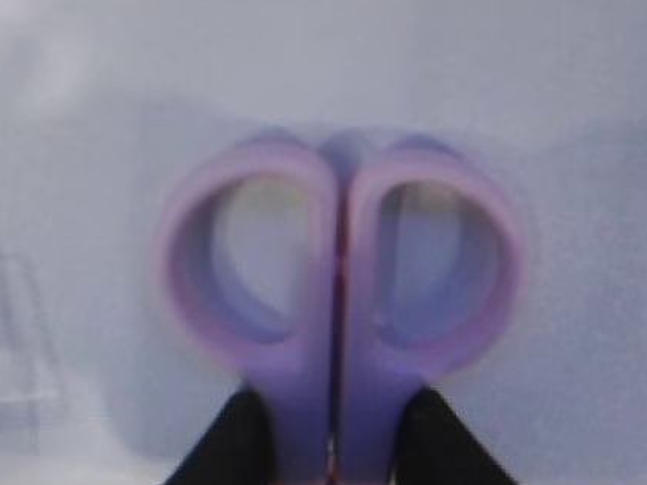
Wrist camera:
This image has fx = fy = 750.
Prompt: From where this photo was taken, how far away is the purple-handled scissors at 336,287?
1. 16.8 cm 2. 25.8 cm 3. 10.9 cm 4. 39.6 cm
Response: 3. 10.9 cm

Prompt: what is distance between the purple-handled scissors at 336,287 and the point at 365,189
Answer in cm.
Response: 1.6 cm

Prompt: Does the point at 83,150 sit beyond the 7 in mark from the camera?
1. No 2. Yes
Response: 1. No

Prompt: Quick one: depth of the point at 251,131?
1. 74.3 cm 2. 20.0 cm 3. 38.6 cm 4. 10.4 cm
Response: 4. 10.4 cm

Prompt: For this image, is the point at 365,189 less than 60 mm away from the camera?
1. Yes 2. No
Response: 2. No

